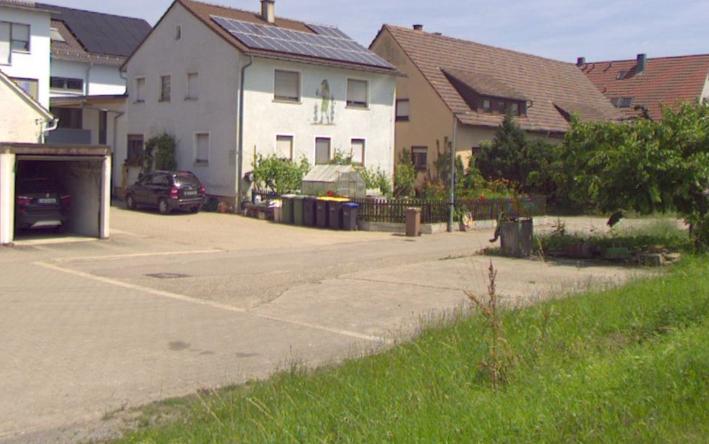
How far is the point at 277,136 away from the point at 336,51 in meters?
5.76

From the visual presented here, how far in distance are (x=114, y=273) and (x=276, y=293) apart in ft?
12.5

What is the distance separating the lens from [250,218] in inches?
1156

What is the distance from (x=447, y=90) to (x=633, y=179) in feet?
88.3

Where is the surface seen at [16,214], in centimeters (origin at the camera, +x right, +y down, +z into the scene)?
(-896, -16, 1894)

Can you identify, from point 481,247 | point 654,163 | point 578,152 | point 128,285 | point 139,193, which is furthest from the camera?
point 139,193

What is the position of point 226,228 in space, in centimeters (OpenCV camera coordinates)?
(-439, 24, 2560)

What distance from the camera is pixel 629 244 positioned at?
1965 centimetres

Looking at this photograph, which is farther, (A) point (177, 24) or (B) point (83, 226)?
(A) point (177, 24)

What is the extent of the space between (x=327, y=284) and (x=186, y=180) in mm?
17707

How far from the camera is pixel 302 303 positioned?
1168 centimetres

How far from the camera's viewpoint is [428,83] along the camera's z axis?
146 feet

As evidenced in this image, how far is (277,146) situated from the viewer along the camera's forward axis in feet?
108

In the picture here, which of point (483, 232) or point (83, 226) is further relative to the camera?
point (483, 232)

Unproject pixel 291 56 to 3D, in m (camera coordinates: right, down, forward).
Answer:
(-2.74, -6.91, 32.38)

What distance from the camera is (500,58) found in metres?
53.8

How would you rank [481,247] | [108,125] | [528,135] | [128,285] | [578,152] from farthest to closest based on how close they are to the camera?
[528,135]
[108,125]
[481,247]
[578,152]
[128,285]

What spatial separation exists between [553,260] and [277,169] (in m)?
15.1

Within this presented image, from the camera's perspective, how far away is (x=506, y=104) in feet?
155

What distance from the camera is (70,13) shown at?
1617 inches

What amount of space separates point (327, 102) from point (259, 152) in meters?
5.43

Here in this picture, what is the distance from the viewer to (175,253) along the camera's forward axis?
60.4 feet

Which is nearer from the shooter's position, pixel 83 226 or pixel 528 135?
pixel 83 226
